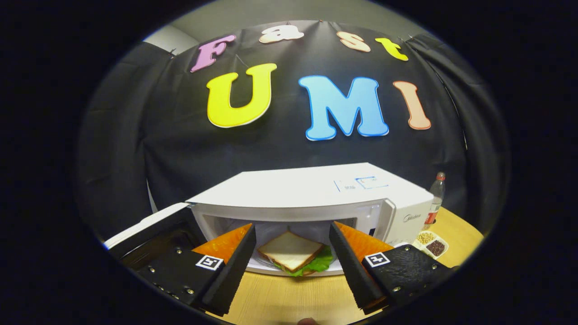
> Roughly how much farther back than the surface at column 343, row 229 is the surface at column 285, row 136?
385mm
> Roughly how much farther back than the surface at column 289, row 269 is the surface at column 309, row 83?
273mm
> Estimate the camera's range to the surface at column 357, row 120.
487mm
> In the actual world, the surface at column 309, row 83 is how far from the surface at column 285, row 136?
270mm
> Measure the straight-line distance from the surface at column 220, row 145 to the surface at column 343, row 229.
552mm
> Estimate the distance that separates the surface at column 289, row 269 and the surface at column 357, row 120.
570mm
> Is the surface at column 331, row 149 less than 280mm out from the lens? Reply YES or NO.
NO
